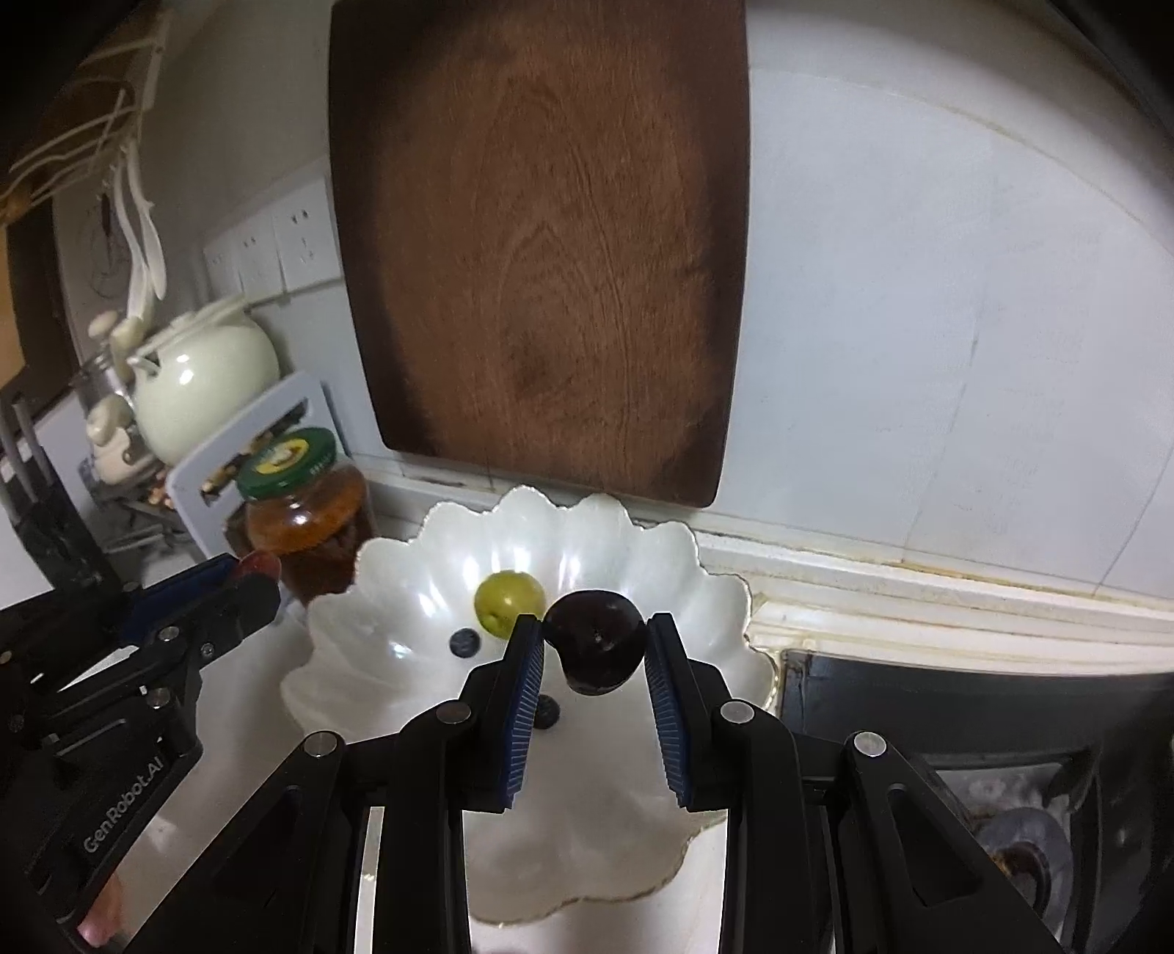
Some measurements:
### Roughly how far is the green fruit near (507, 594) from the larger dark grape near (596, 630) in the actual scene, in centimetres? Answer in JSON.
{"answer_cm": 18.3}

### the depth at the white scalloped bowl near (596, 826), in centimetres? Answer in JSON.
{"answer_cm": 20.0}

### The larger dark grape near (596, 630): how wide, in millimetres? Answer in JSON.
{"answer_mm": 24}

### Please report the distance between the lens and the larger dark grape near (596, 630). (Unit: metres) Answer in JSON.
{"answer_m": 0.113}

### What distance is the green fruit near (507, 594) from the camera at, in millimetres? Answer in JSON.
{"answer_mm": 285}

